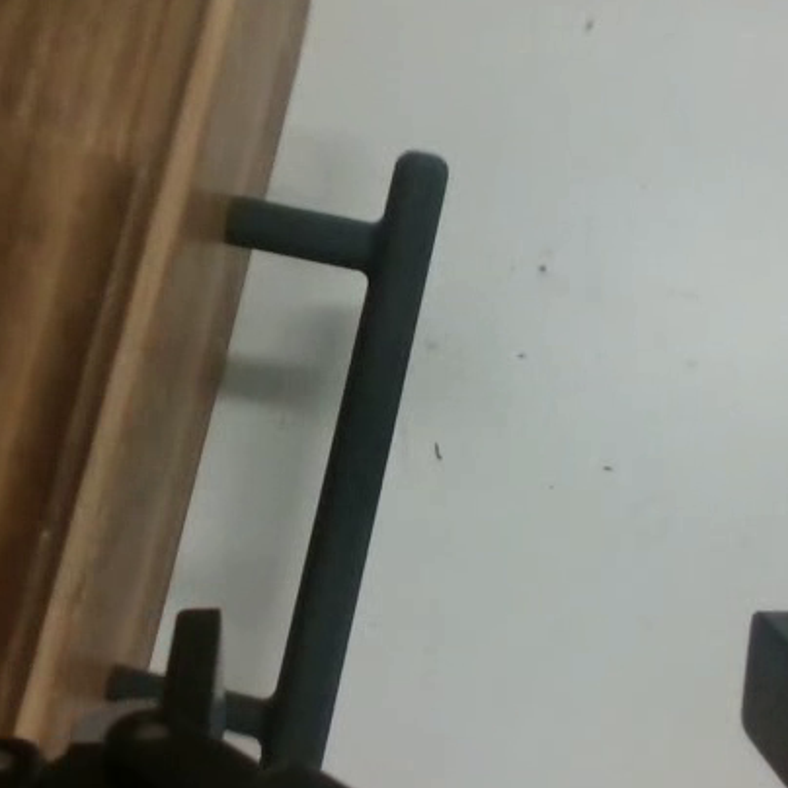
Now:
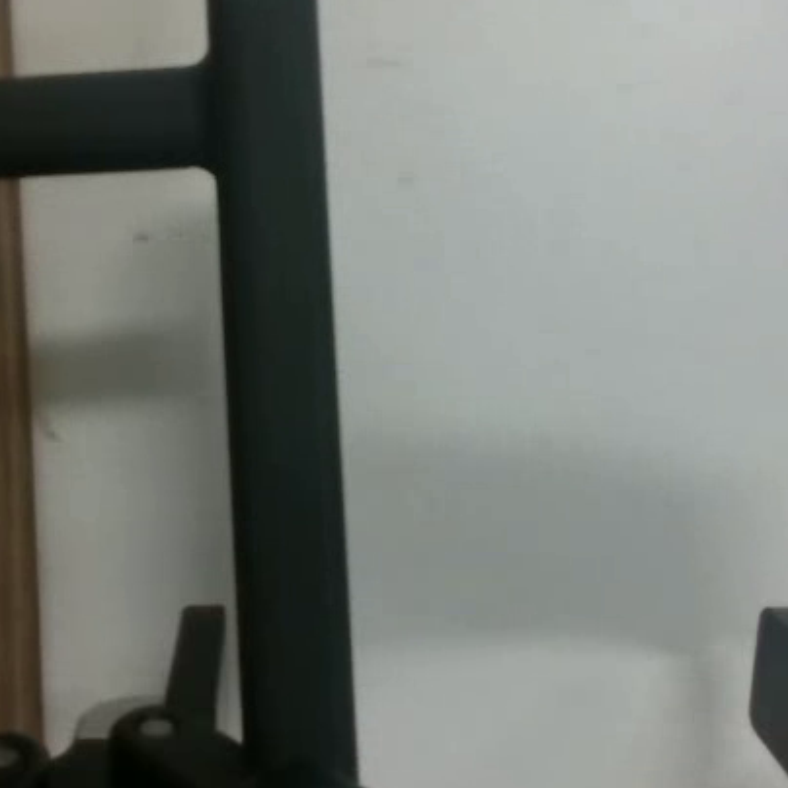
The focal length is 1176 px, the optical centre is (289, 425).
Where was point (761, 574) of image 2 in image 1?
out of view
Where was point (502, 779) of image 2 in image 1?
[671, 719]
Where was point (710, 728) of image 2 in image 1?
out of view
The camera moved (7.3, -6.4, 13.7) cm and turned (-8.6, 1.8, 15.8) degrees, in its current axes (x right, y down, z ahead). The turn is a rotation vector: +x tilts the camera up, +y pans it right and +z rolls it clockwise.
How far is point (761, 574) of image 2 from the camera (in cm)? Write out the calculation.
In image 1: out of view, so can't triangulate
Estimated depth ≈ 22.1 cm
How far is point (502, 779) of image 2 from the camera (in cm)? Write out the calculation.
In image 1: (671, 719)
Lens distortion: small
Without the rotation = (671, 719) rotated by (8.6, -1.8, -15.8) degrees = (664, 431)
Parallax in y = 431 - 779 = -348 px
Pixels from centre = 431 - 425 = 6 px
Depth = (focal length · move down - pixels from centre · move ahead) / parallax = (1176 · (-6.4) - 6 · 13.7) / (-348) = (-7526.4 - 82.2) / (-348) = -7608.6 / (-348) = 21.9 cm
